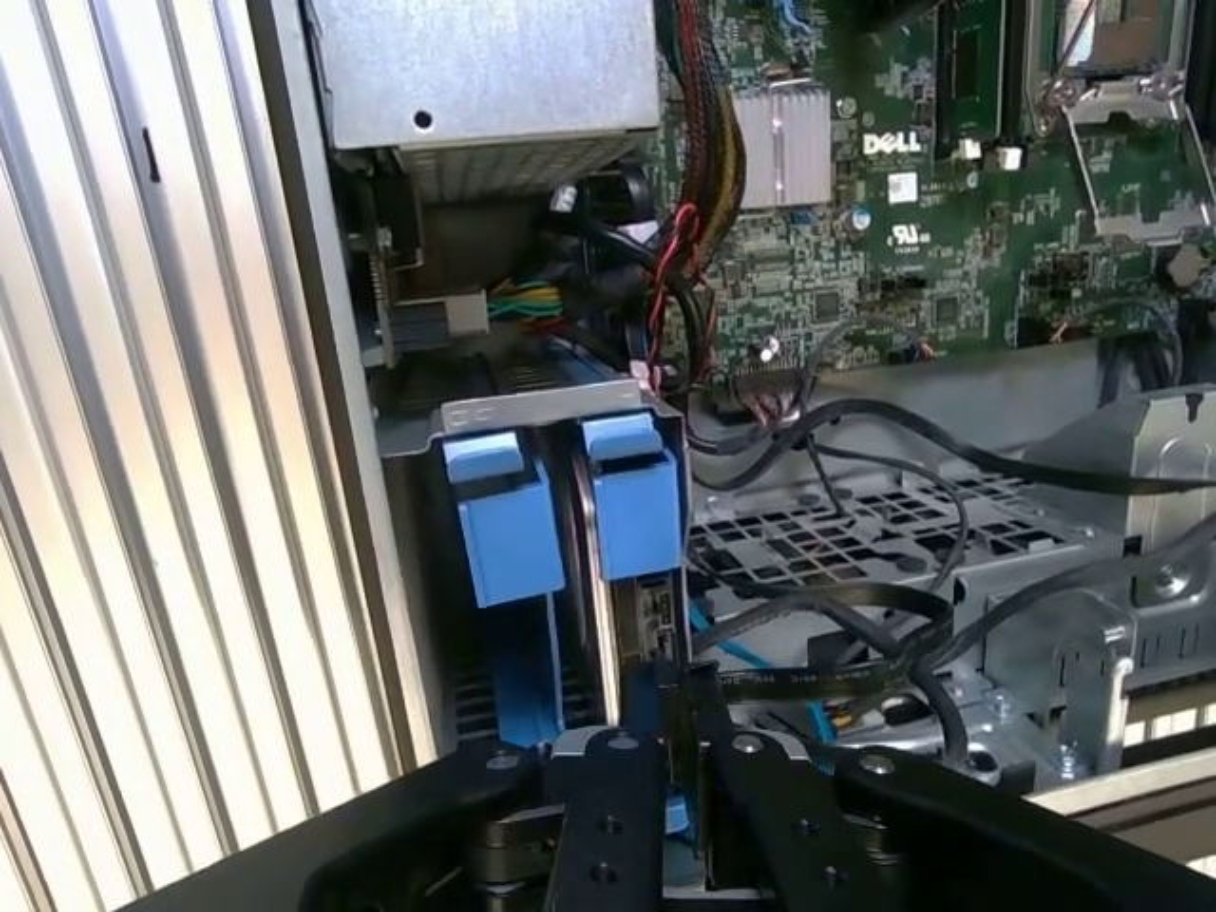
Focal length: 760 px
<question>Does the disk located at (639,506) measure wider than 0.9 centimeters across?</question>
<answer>yes</answer>
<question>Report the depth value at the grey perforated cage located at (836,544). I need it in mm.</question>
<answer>Approximately 301 millimeters.</answer>
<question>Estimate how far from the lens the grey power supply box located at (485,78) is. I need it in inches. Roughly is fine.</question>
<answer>That's 5 inches.</answer>
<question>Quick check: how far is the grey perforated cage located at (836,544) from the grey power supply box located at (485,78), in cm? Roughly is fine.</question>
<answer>~22 centimeters</answer>
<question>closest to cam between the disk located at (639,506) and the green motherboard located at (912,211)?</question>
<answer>That would be the disk.</answer>
